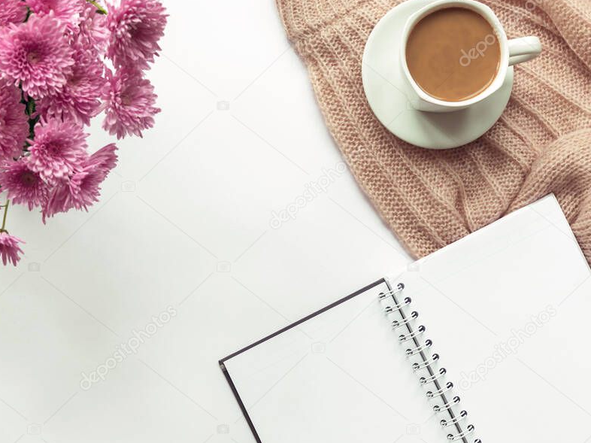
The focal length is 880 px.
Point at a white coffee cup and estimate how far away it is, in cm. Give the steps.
Pixel: (505, 59)
Edge pixels: (405, 76), (536, 37)
Apparent size = √((536 - 405)² + (76 - 37)²) = 137 px
Physical size ≈ 13.1 cm
Distance from the camera = focal length × physical size / apparent size = 880 × 13.1 / 137 = 84.1 cm
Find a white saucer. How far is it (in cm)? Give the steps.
Pixel: (398, 91)
Edge pixels: (368, 40), (470, 141)
Apparent size = √((470 - 368)² + (141 - 40)²) = 144 px
Physical size ≈ 14.7 cm
Distance from the camera = focal length × physical size / apparent size = 880 × 14.7 / 144 = 89.8 cm
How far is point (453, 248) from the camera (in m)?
0.905
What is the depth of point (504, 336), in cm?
90.3
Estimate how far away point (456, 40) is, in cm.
85.9
